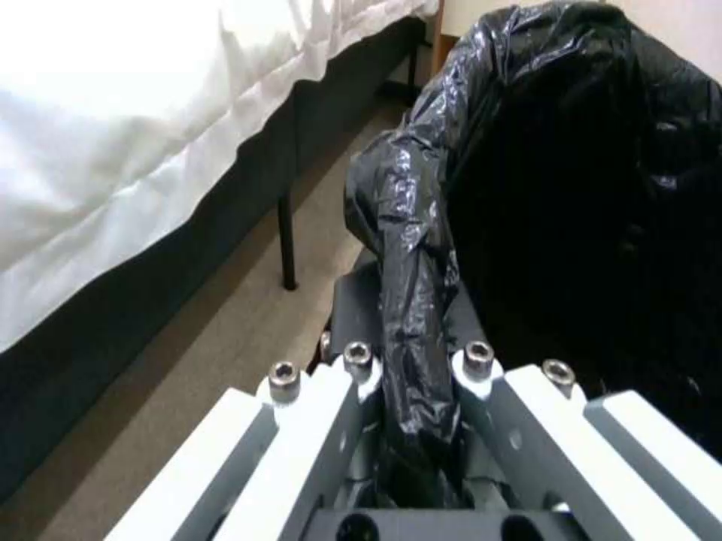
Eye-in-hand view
**If I'm looking through this camera, how far away is point 125,269? [meters] Tell me briefly.**
That's 0.330 metres.

**How far is point 217,253 from where the picture was taken? [meters] Tell me briefly.**
Roughly 0.463 metres.

**please estimate depth for point 489,33
[meters] Tell me briefly.**
Around 0.138 metres.

